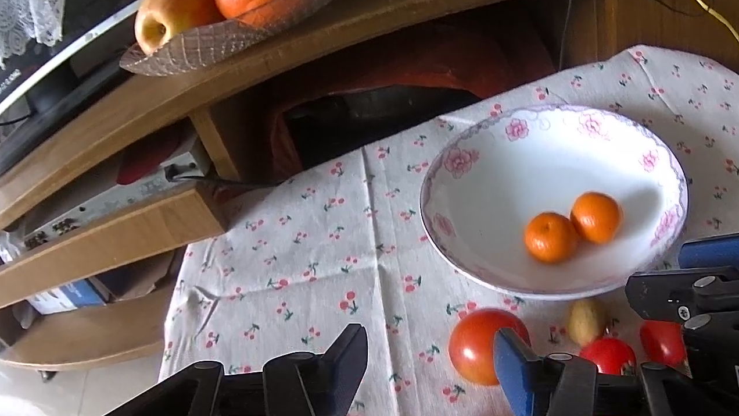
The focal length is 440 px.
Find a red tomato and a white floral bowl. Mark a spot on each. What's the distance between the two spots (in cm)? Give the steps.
Red tomato: at (471, 338), depth ≈ 21.7 cm
White floral bowl: at (520, 164), depth ≈ 33.8 cm
Gap in the image plane ≈ 11.9 cm
Depth gap = 33.8 − 21.7 = 12.1 cm
Straight-line distance = √(gap in the image plane² + depth gap²) = √(11.9² + 12.1²) = 17.0 cm
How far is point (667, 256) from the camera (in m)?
0.260
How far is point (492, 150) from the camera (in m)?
0.343
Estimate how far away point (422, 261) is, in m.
0.306
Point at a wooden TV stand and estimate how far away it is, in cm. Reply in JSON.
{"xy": [610, 20], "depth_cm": 37.7}
